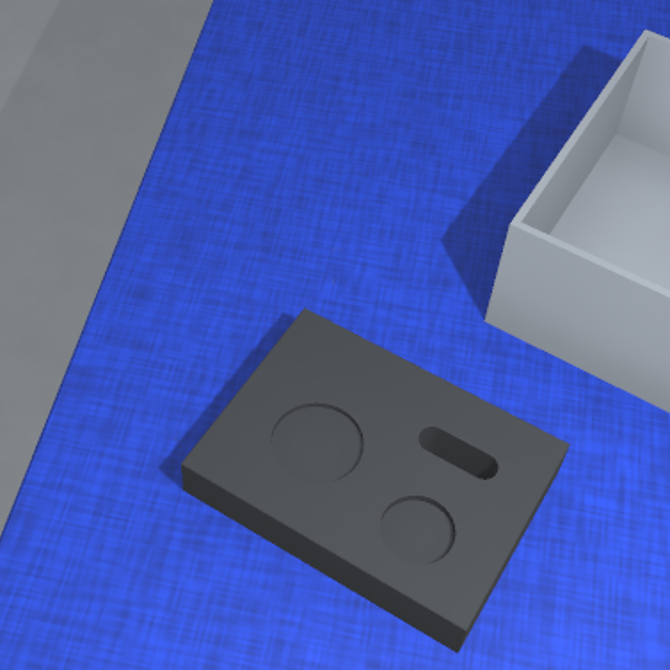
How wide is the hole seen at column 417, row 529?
About 3 centimeters
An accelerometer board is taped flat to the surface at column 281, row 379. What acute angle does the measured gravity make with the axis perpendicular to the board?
About 0 deg
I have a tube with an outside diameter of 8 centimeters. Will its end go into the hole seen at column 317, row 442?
No
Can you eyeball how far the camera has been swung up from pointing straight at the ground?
About 36 deg
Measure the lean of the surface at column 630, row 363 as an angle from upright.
About 0 deg
